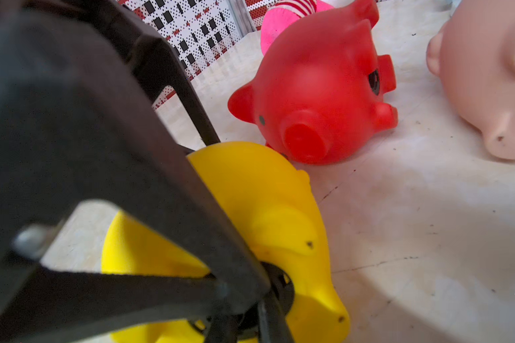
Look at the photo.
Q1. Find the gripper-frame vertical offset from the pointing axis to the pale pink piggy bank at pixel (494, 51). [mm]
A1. up by 90

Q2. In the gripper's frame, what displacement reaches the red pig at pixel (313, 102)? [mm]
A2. right by 44 / up by 62 / forward by 91

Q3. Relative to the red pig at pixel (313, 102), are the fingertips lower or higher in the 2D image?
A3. lower

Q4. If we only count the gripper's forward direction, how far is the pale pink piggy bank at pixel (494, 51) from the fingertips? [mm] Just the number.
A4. 65

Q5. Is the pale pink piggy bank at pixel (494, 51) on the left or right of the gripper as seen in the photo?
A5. right

